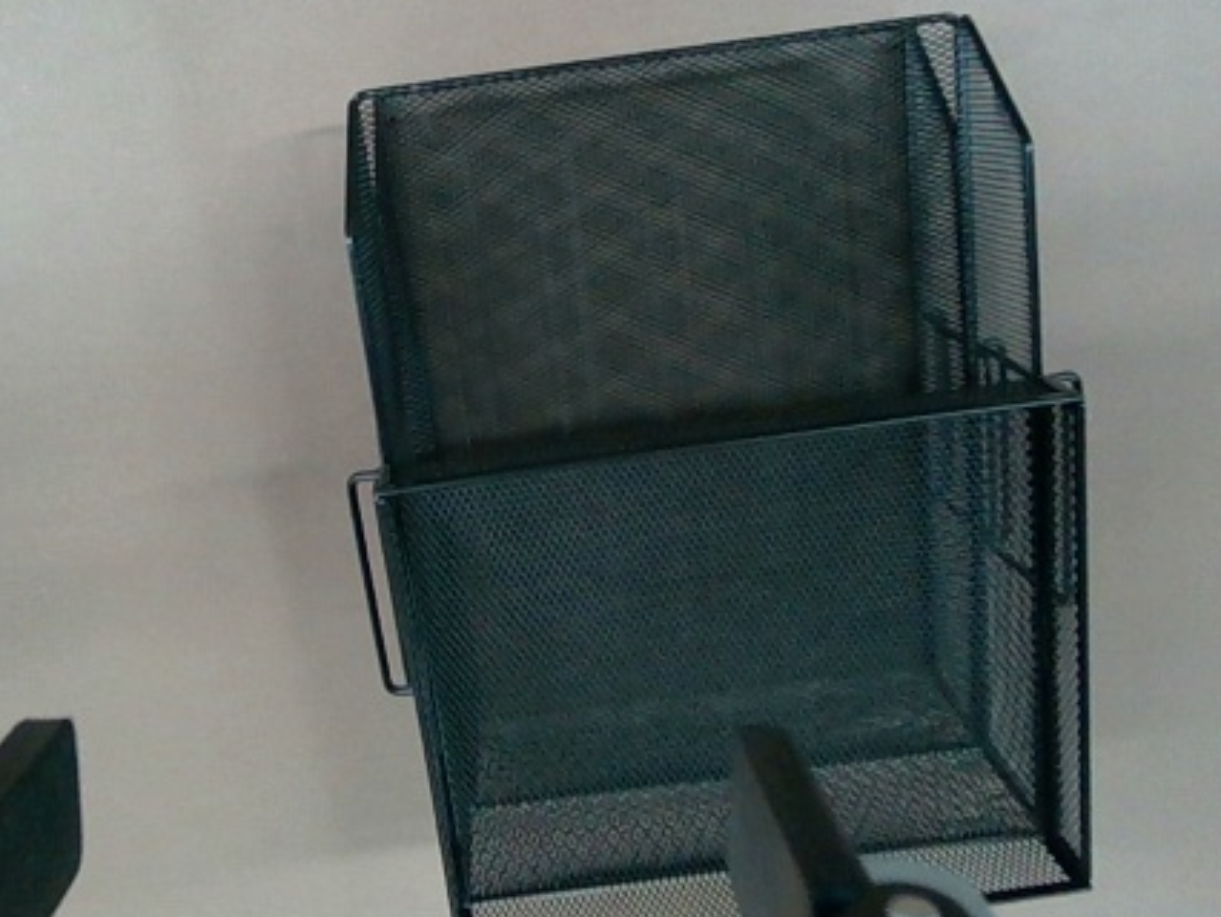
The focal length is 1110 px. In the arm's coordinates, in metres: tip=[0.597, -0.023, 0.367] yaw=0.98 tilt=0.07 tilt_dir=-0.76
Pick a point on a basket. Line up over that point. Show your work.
Basket: at (752, 482)
Spot straight below the gripper: (467, 332)
Error right in the picture ~ 0.137 m
Error up in the picture ~ -0.075 m
Picture right, in the arm's axes = (cos(yaw), sin(yaw)) = (cos(0.98), sin(0.98)) = (0.557, 0.830)
Picture up, in the arm's axes = (-sin(yaw), cos(yaw)) = (-0.830, 0.557)
Move = error right * picture right + error up * picture up = 0.137 * (0.557, 0.830) + (-0.075) * (-0.830, 0.557) = (0.139, 0.072) m
Target = tip + move = (0.597, -0.023) + (0.139, 0.072) = (0.736, 0.049) m
Length of the move = sqrt(0.139**2 + 0.072**2) = 0.157 m
Already lined up (within 0.02 m)? 0.157 >= 0.02, so no
